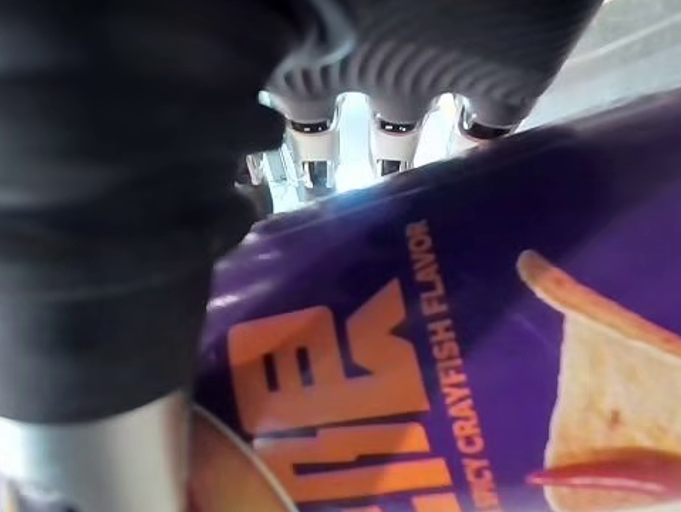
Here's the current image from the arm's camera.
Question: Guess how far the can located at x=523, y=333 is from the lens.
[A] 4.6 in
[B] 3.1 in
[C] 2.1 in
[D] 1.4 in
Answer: B

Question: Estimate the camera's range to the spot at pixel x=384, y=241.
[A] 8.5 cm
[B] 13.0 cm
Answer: A

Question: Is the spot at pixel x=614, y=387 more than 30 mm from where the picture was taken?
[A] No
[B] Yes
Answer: B

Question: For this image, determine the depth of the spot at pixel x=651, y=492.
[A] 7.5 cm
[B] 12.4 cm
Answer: A

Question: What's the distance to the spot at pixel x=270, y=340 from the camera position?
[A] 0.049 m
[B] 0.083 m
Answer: B

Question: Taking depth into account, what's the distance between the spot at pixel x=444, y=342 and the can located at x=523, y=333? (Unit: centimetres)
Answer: 1.4 cm.

